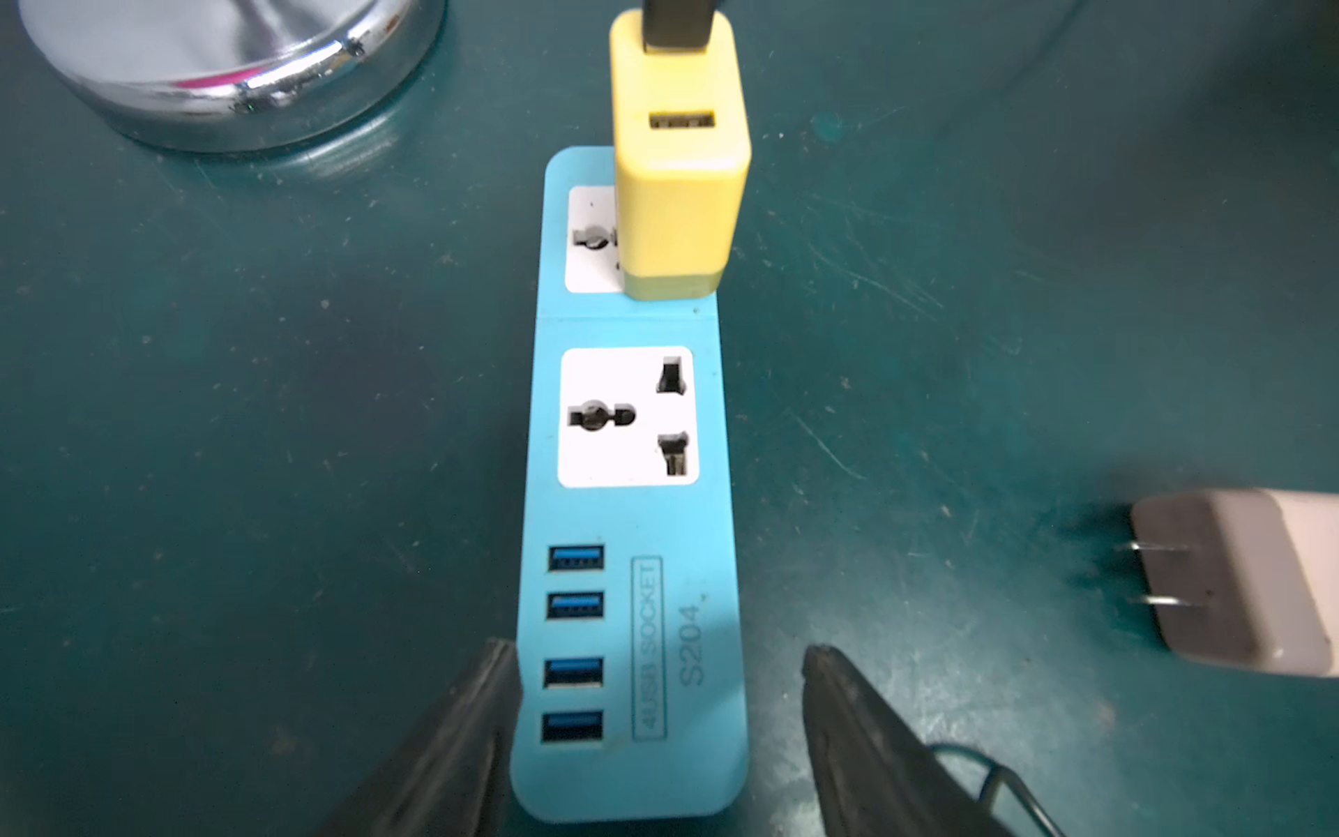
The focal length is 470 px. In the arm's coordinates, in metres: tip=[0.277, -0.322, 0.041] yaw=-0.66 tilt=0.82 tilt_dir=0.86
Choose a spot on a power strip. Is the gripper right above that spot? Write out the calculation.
Power strip: pixel (630, 745)
Going straight down, the gripper lands at: (665, 673)
Offset right in the image ~ -0.007 m
Offset up in the image ~ -0.011 m
Image right, in the arm's axes = (cos(yaw), sin(yaw)) = (cos(-0.66), sin(-0.66)) = (0.790, -0.613)
Image up, in the arm's axes = (-sin(yaw), cos(yaw)) = (0.613, 0.790)
Move = offset right * image right + offset up * image up = -0.007 * (0.790, -0.613) + (-0.011) * (0.613, 0.790) = (-0.012, -0.004) m
New position = tip + move = (0.277, -0.322) + (-0.012, -0.004) = (0.265, -0.326) m
Distance to move = sqrt((-0.012)**2 + (-0.004)**2) = 0.013 m
Lined up (within 0.02 m)? 0.013 < 0.02, so yes
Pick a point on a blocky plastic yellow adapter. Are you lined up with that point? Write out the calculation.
Blocky plastic yellow adapter: pixel (681, 123)
Going straight down, the gripper lands at: (665, 673)
Offset right in the image ~ 0.002 m
Offset up in the image ~ 0.092 m
Image right, in the arm's axes = (cos(yaw), sin(yaw)) = (cos(-0.66), sin(-0.66)) = (0.790, -0.613)
Image up, in the arm's axes = (-sin(yaw), cos(yaw)) = (0.613, 0.790)
Move = offset right * image right + offset up * image up = 0.002 * (0.790, -0.613) + 0.092 * (0.613, 0.790) = (0.058, 0.071) m
New position = tip + move = (0.277, -0.322) + (0.058, 0.071) = (0.335, -0.251) m
Distance to move = sqrt(0.058**2 + 0.071**2) = 0.092 m
Lined up (within 0.02 m)? 0.092 >= 0.02, so no
